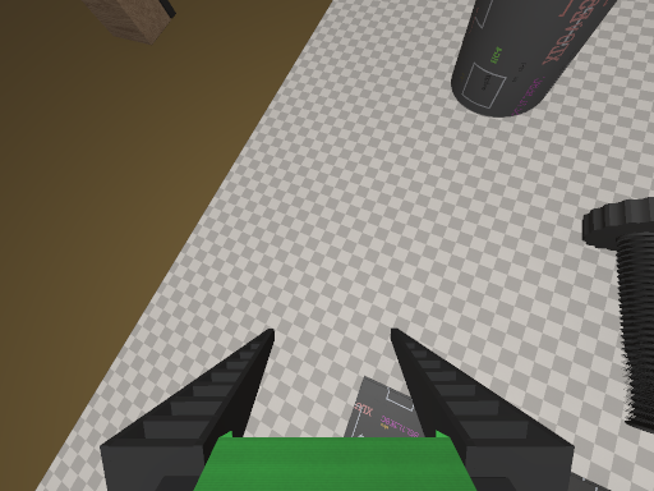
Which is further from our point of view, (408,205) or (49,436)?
(49,436)

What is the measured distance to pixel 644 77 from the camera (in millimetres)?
203

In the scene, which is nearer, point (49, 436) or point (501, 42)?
point (501, 42)

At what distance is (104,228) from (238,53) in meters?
1.21

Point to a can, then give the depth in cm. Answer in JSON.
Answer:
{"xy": [520, 51], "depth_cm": 16.2}

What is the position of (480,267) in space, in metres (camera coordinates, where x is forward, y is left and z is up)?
(0.182, -0.107, -0.015)

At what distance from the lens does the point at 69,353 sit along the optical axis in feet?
3.73

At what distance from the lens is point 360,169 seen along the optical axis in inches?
8.67

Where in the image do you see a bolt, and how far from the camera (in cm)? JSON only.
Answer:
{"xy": [635, 293], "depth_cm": 14.0}

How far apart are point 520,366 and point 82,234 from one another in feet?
5.84

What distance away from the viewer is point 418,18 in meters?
0.26

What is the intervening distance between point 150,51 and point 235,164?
2094 mm

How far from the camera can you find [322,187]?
0.725ft

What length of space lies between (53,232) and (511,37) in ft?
6.36

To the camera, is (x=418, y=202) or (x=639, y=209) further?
(x=418, y=202)

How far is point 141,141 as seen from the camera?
1.44 meters

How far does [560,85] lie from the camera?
0.21 meters

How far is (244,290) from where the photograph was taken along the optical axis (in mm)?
205

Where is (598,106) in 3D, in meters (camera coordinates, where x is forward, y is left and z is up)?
(0.202, -0.209, 0.107)
